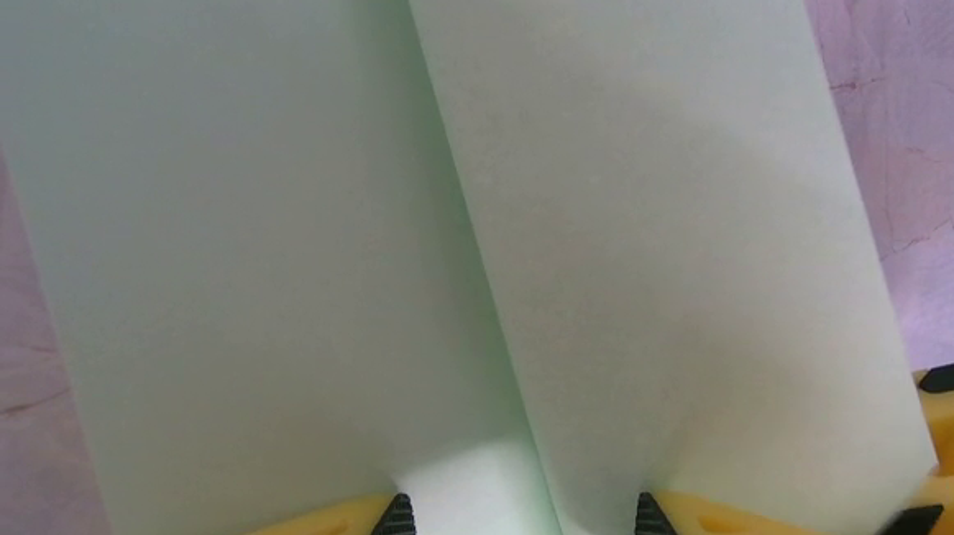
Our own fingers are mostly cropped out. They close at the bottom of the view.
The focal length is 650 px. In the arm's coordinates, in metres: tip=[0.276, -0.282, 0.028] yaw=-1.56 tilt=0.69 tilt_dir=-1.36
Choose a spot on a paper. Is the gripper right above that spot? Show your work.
Paper: pixel (626, 66)
Spot straight below the gripper: (477, 488)
Error right in the picture ≈ 0.019 m
Error up in the picture ≈ 0.063 m
Picture right, in the arm's axes = (cos(yaw), sin(yaw)) = (cos(-1.56), sin(-1.56)) = (0.011, -1.000)
Picture up, in the arm's axes = (-sin(yaw), cos(yaw)) = (1.000, 0.011)
Move = error right · picture right + error up · picture up = 0.019 · (0.011, -1.000) + 0.063 · (1.000, 0.011) = (0.063, -0.018) m
Goal = tip + move = (0.276, -0.282) + (0.063, -0.018) = (0.339, -0.300) m
Distance to move = √(0.063² + (-0.018)²) = 0.066 m
Lined up (within 0.02 m)? 0.066 ≥ 0.02, so no
